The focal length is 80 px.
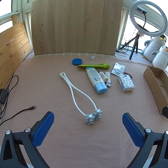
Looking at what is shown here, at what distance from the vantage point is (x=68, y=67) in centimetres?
39.1

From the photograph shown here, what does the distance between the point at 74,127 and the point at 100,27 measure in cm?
50.1

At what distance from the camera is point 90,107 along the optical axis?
263 millimetres

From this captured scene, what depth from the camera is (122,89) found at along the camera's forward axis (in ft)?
1.005

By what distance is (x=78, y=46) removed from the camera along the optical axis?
47.1 centimetres

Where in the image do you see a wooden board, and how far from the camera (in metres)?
(74,25), 0.386 metres

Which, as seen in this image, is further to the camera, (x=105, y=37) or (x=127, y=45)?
(x=127, y=45)

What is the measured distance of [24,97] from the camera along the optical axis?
0.276 m

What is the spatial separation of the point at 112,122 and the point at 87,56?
372mm

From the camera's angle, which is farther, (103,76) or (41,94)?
(103,76)

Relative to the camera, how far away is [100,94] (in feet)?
0.978

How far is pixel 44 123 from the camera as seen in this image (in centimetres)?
8.0

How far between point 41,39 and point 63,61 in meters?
0.240

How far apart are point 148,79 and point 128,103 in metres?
0.205

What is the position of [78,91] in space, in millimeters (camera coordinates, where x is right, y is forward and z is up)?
(-19, 302, -29)

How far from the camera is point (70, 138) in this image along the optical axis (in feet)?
0.646

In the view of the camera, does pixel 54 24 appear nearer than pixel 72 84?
No

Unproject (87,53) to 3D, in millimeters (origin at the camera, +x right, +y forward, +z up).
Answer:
(20, 493, 194)
